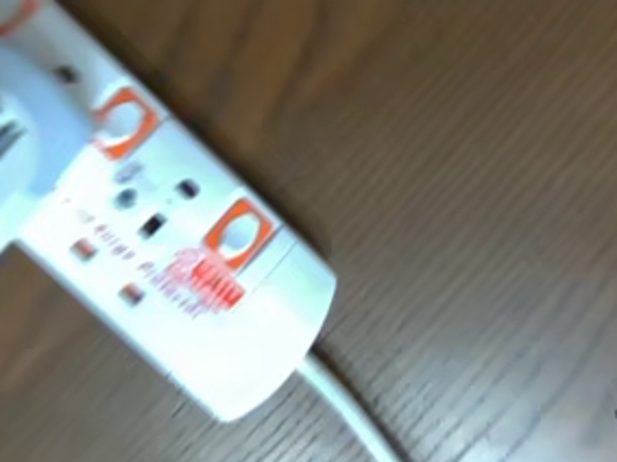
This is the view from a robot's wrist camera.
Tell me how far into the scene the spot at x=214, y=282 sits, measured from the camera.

24.5 cm

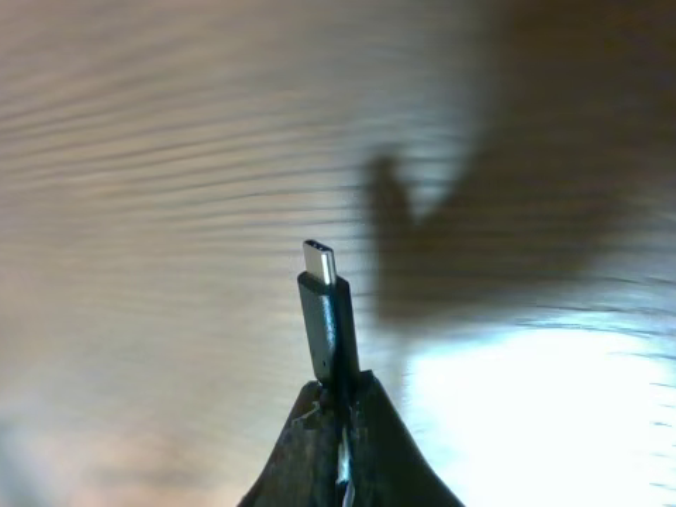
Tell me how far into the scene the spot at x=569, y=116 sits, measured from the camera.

7.4 cm

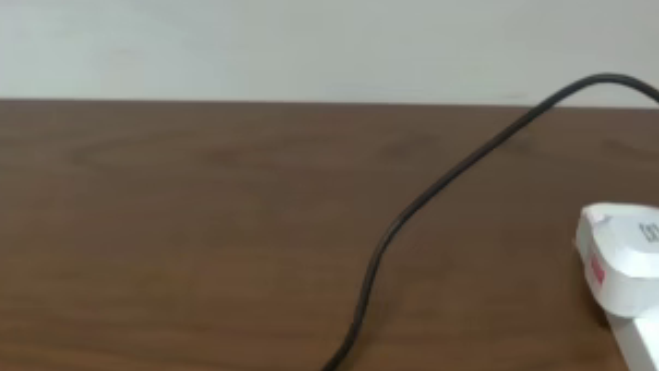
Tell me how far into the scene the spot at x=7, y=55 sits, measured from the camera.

62.9 cm

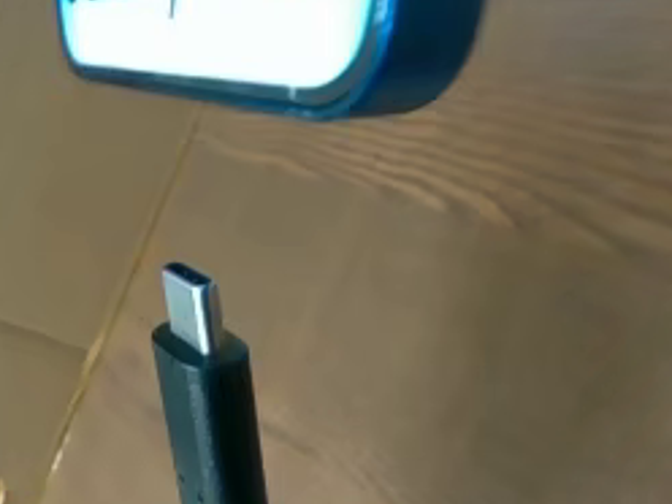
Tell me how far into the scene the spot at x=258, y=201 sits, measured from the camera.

76.9 cm

